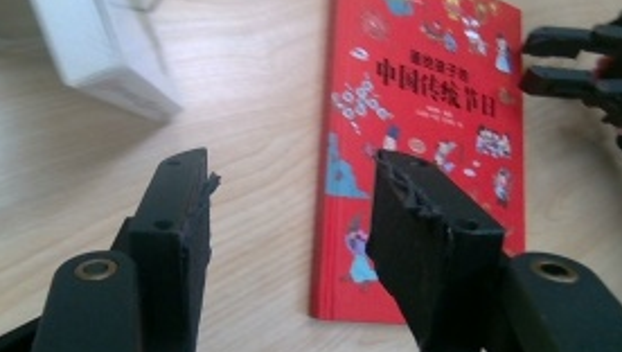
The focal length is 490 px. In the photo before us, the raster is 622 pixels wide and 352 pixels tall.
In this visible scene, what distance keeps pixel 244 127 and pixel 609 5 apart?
422 mm

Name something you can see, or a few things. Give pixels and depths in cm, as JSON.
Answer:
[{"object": "red book", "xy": [431, 48], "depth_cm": 34.9}]

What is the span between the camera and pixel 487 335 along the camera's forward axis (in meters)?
0.081

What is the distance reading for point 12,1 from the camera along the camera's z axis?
21.3cm

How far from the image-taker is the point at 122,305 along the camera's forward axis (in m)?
0.062

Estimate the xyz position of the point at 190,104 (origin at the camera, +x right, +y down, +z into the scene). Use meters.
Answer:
(-0.065, -0.038, 0.257)

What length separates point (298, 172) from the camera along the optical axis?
289mm

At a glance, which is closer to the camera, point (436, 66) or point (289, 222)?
point (289, 222)

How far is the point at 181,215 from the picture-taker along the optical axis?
0.079 m

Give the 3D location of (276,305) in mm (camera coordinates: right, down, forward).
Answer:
(-20, 71, 268)

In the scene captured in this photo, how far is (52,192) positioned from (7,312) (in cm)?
5.6

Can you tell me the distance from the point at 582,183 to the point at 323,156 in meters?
0.262

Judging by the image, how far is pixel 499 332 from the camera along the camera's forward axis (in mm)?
78

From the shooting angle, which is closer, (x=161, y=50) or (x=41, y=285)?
(x=41, y=285)

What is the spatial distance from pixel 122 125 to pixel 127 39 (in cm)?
10.4

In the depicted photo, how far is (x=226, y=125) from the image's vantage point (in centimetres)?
26.7

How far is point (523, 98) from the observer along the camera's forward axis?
0.416 meters

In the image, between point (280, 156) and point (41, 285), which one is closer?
point (41, 285)
